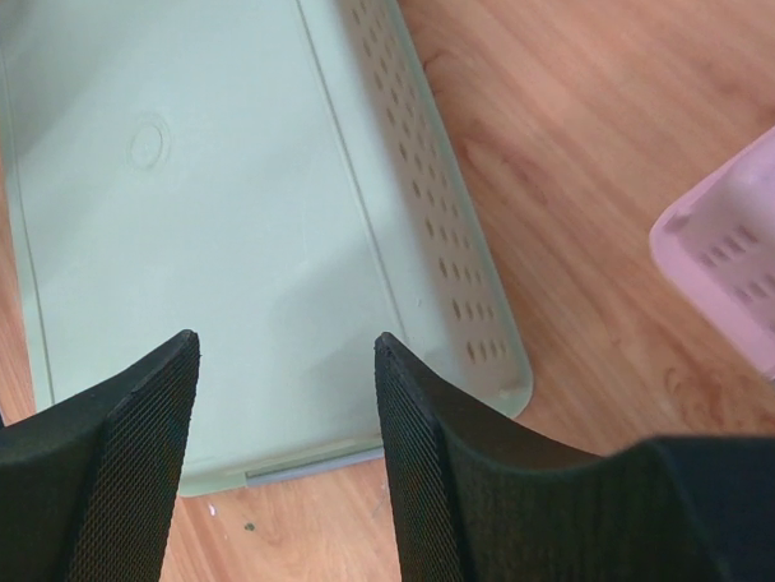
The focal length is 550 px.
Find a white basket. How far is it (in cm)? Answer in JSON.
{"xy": [239, 199], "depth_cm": 20.2}
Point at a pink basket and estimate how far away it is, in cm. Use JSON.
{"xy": [752, 236], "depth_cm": 14.3}
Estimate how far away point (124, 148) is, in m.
0.235
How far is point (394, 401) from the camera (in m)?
0.109
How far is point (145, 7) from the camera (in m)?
0.237
